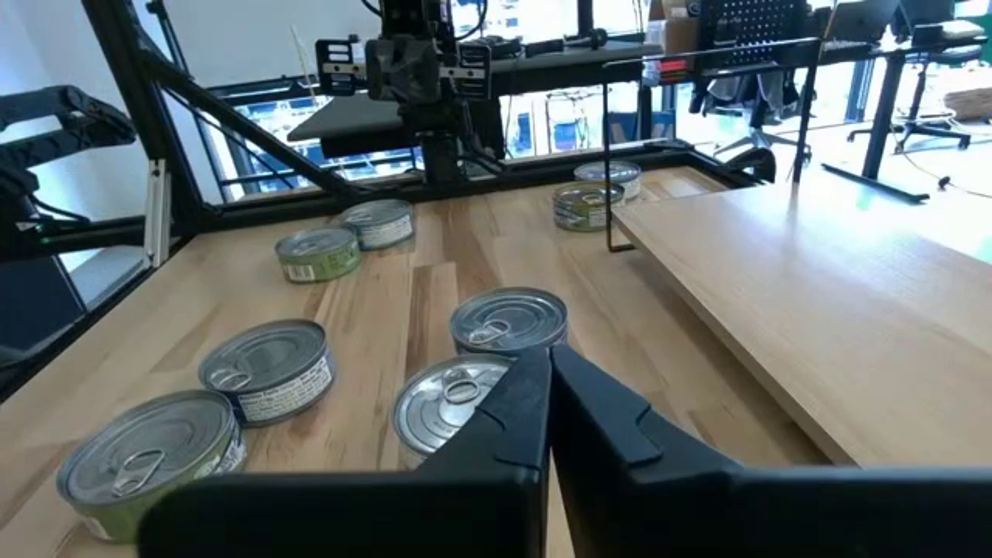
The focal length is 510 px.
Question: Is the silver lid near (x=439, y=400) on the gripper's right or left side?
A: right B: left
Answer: B

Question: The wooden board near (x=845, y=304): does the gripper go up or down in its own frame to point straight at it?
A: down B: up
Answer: A

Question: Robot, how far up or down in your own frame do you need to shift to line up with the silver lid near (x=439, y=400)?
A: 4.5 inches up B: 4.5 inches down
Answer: B

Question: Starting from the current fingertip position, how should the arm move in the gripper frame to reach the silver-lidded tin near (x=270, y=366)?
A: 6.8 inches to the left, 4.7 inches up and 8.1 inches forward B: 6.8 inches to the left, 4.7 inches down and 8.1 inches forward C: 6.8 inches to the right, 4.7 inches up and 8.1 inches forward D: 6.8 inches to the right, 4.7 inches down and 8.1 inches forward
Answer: B

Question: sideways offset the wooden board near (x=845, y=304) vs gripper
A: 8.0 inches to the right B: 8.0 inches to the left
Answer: A

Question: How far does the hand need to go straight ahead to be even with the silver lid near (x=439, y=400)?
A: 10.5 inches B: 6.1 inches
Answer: B

